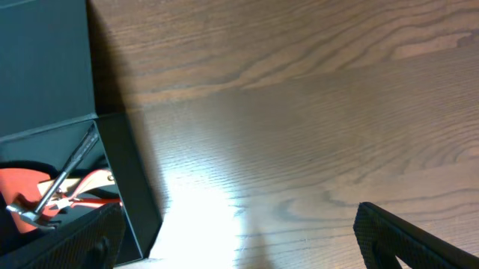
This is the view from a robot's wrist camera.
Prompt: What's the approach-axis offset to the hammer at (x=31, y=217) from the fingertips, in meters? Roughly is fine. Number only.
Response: 0.18

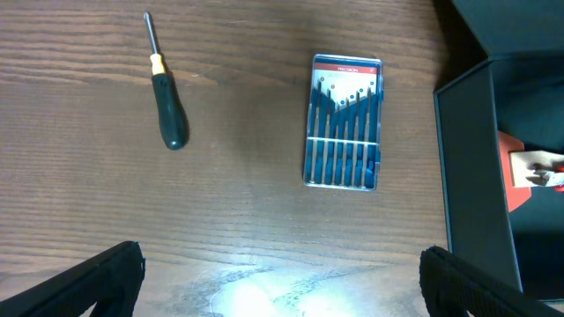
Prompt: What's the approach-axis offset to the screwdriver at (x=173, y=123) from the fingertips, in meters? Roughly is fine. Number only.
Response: 0.19

